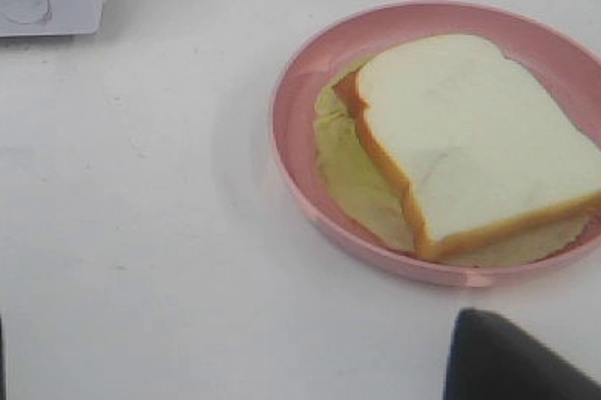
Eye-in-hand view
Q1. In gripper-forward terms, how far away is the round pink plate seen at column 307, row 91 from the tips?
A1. 0.361 metres along the approach axis.

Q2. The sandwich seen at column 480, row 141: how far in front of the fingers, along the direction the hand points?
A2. 0.270 metres from the fingertips.

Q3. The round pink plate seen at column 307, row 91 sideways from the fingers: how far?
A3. For the round pink plate seen at column 307, row 91: 0.058 metres to the right.

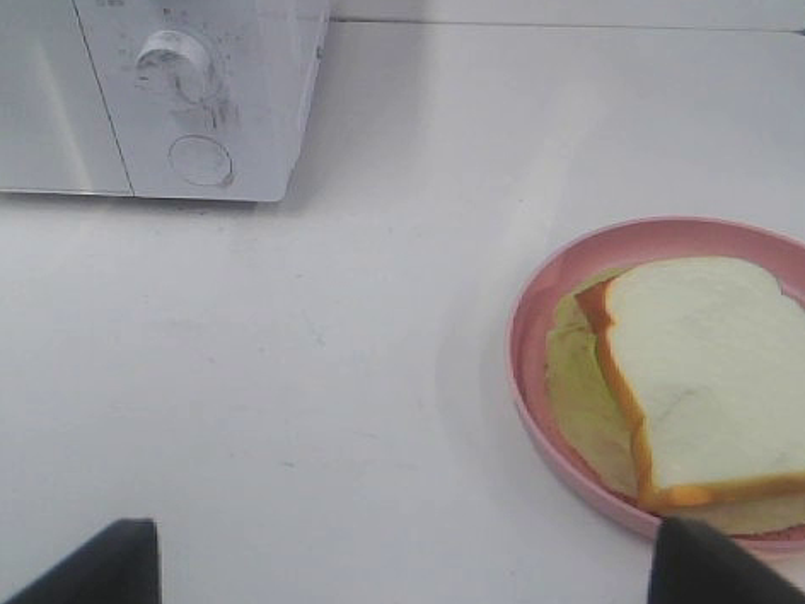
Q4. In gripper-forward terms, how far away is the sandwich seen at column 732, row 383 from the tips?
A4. 0.249 metres along the approach axis.

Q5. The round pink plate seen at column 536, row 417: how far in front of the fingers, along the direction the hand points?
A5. 0.280 metres from the fingertips.

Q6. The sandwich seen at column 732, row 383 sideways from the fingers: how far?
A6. For the sandwich seen at column 732, row 383: 0.151 metres to the right.

